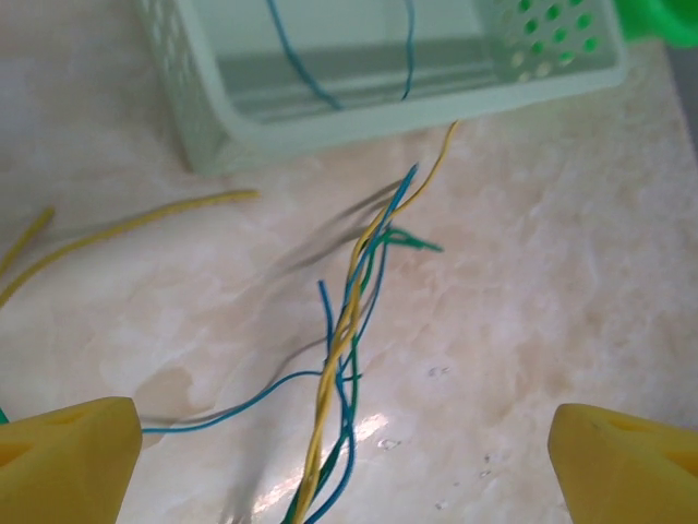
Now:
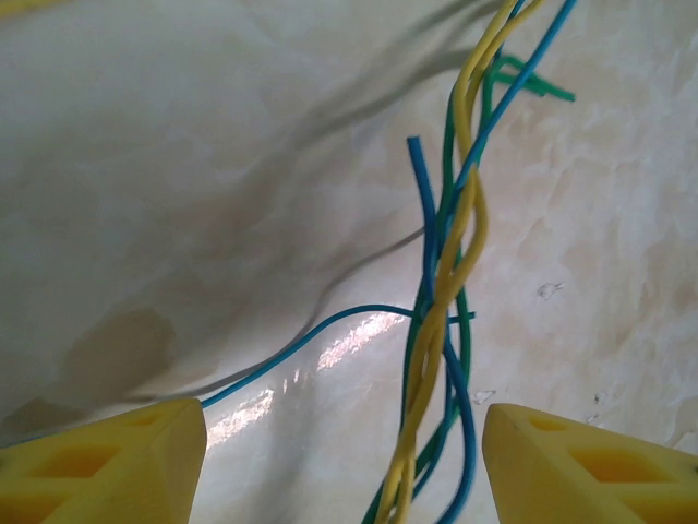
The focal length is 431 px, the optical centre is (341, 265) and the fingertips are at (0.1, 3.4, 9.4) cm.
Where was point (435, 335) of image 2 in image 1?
[329, 378]
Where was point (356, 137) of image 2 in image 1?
[301, 276]
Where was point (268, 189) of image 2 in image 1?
[250, 304]
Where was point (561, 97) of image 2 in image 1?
[433, 249]
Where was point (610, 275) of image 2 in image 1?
[487, 364]
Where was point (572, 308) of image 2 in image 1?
[458, 386]
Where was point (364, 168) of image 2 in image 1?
[306, 293]
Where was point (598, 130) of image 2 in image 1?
[465, 268]
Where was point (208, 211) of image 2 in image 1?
[217, 315]
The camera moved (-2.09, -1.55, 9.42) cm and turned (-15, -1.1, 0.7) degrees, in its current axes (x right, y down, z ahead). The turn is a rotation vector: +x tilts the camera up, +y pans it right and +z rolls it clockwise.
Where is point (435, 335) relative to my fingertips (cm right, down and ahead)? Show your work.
Match in image 1: (329, 378)
Lens distortion: small
Without the rotation = (329, 378) rotated by (15, 1.1, -0.7) degrees = (338, 263)
Parallax in x = 338 - 435 = -97 px
Pixels from centre = 338 - 341 = -3 px
Depth = (focal length * move right - pixels from centre * move ahead) / parallax = (431 * (-2.09) - (-3) * 9.42) / (-97) = (-900.79 - (-28.26)) / (-97) = -872.53 / (-97) = 9.0 cm
Right of the camera = (x - centre x) * depth / focal length = (435 - 341) * 9.0 / 431 = 2.0 cm
Down from the camera = (y - centre y) * depth / focal length = (335 - 265) * 9.0 / 431 = 1.5 cm
From the fingertips = (right, down, depth) - fingertips = (2.0, 1.5, 9.0) - (0.1, 3.4, 9.4) = (1.9, -1.9, -0.4) cm
Between the fingers? no
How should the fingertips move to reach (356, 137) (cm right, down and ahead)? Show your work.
Match in image 1: (301, 276)
Lens distortion: small
Without the rotation = (301, 276) rotated by (15, 1.1, -0.7) degrees = (308, 162)
Parallax in x = 308 - 356 = -48 px
Pixels from centre = 308 - 341 = -33 px
Depth = (focal length * move right - pixels from centre * move ahead) / parallax = (431 * (-2.09) - (-33) * 9.42) / (-48) = (-900.79 - (-310.86)) / (-48) = -589.93 / (-48) = 12.3 cm
Right of the camera = (x - centre x) * depth / focal length = (356 - 341) * 12.3 / 431 = 0.4 cm
Down from the camera = (y - centre y) * depth / focal length = (137 - 265) * 12.3 / 431 = -3.7 cm
From the fingertips = (right, down, depth) - fingertips = (0.4, -3.7, 12.3) - (0.1, 3.4, 9.4) = (0.3, -7.1, 2.9) cm
Between the fingers? no
